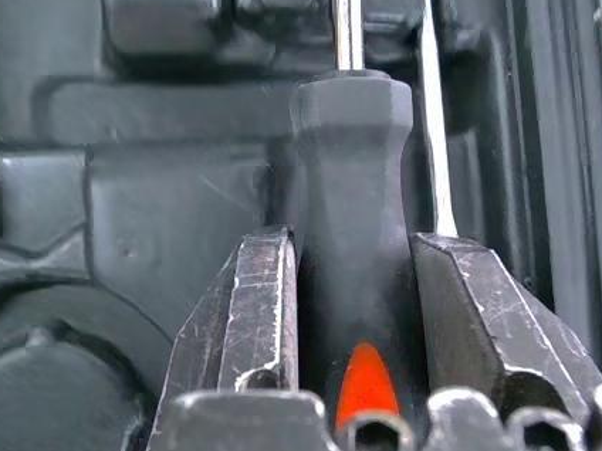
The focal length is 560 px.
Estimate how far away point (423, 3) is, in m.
0.121
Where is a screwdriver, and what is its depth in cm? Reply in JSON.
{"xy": [354, 112], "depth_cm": 8.9}
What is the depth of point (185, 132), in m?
0.110
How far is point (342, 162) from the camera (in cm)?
8.9
